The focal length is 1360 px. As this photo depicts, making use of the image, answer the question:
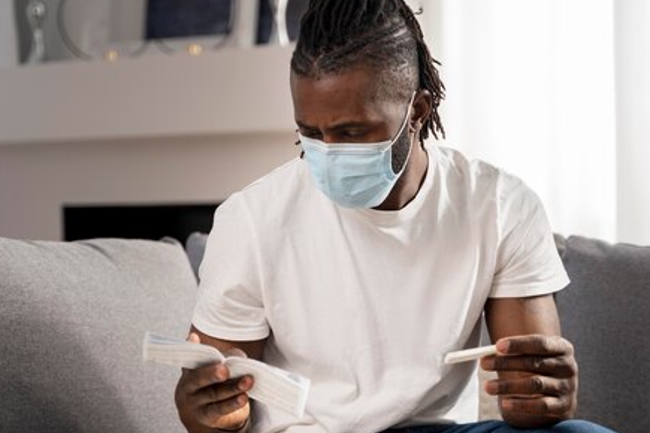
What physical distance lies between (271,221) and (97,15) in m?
2.61

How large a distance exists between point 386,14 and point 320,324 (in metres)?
0.41

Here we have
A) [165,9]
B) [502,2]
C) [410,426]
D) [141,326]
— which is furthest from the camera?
[165,9]

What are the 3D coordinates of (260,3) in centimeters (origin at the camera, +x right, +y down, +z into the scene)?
(-18, -61, 392)

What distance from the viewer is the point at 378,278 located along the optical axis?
5.75 ft

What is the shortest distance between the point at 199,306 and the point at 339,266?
187mm

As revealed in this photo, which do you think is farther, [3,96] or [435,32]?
[3,96]

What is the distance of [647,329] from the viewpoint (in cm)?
216

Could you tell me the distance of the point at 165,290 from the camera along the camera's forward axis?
2234mm

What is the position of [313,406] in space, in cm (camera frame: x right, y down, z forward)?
(-2, 24, 173)

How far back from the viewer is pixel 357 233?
177cm

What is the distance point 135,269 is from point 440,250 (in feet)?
2.12

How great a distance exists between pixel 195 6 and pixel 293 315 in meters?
2.45

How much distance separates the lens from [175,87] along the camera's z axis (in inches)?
151

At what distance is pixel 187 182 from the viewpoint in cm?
401

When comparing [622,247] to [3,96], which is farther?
[3,96]

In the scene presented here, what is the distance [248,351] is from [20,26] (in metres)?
3.12

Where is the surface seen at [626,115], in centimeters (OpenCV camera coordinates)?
(72, -24, 321)

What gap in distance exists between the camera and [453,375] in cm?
176

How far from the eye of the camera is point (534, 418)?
1.64 m

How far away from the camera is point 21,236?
14.2 feet

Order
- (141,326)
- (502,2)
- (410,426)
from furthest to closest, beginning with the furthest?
(502,2)
(141,326)
(410,426)

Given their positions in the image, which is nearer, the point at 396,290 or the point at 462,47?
the point at 396,290
